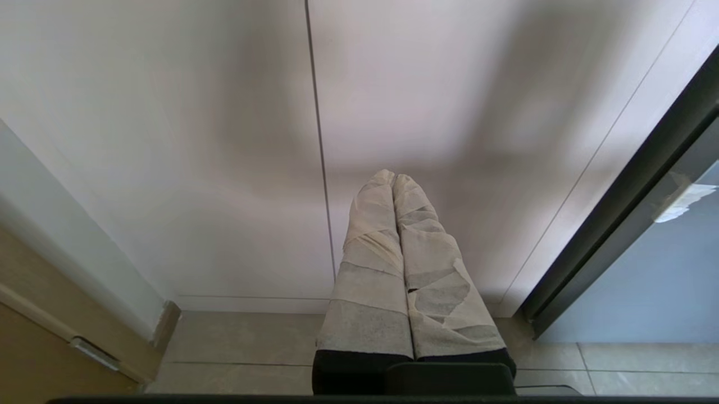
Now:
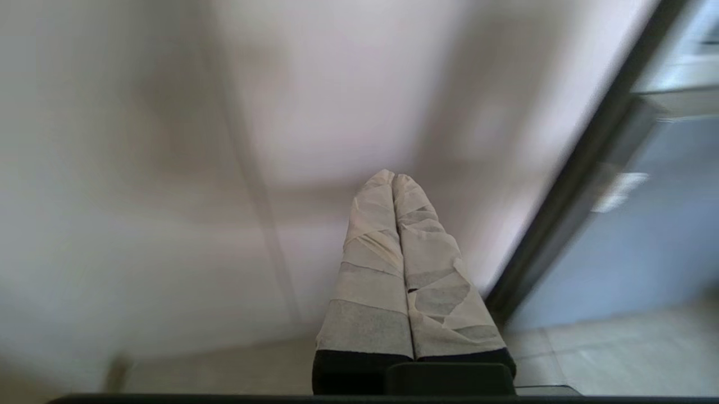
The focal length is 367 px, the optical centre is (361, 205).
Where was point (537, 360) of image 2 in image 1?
[568, 374]
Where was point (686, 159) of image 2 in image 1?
out of view
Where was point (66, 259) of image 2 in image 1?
[145, 204]
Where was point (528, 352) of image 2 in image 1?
[561, 366]
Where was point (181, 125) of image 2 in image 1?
[264, 91]
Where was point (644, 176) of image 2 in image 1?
[716, 190]
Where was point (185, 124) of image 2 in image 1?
[267, 90]
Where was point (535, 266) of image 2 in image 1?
[578, 274]
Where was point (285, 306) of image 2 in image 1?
[326, 279]
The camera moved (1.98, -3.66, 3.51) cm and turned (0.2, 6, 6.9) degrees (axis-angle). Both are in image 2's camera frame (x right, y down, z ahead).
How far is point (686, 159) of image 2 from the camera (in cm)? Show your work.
Same point in image 1: out of view, so can't triangulate
Estimated depth ≈ 55.2 cm
